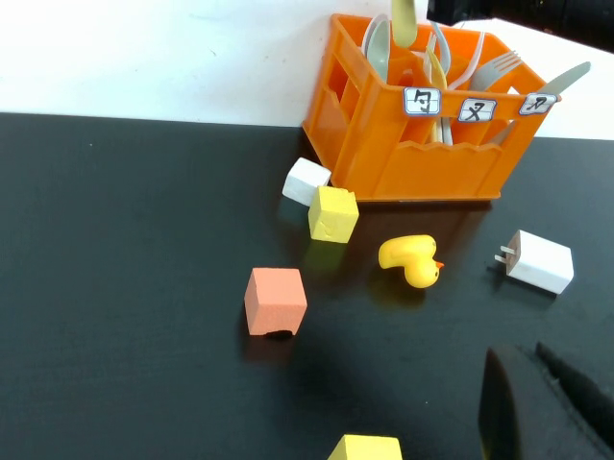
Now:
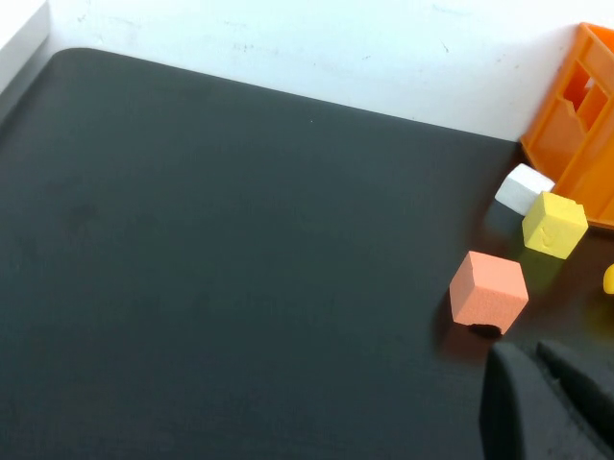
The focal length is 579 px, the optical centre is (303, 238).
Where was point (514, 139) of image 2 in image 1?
[297, 125]
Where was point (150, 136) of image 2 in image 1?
out of view
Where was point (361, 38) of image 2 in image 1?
[125, 53]
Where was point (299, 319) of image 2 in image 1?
[97, 376]
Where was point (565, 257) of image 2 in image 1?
[346, 241]
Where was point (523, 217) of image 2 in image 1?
[308, 208]
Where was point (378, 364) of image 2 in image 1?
[180, 400]
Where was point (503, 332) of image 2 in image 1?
[294, 333]
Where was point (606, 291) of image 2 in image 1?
[382, 266]
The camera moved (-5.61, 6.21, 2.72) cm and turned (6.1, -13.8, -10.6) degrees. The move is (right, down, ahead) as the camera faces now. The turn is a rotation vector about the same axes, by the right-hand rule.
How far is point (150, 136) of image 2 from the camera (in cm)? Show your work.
Same point in image 1: out of view, so can't triangulate
Depth ~ 47.4 cm
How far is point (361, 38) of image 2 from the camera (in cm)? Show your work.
Same point in image 1: (125, 53)
Lens distortion: small
With the camera's turn undone = (125, 53) rotated by (-6.1, 13.8, 10.6) degrees = (301, 109)
Disparity in y = 109 - 38 = 71 px
Pixels from centre = 109 - 238 = -129 px
Depth = (focal length * move down - pixels from centre * move ahead) / disparity = (579 * 6.21 - (-129) * 2.72) / 71 = (3595.59 - (-350.88)) / 71 = 3946.47 / 71 = 55.6 cm
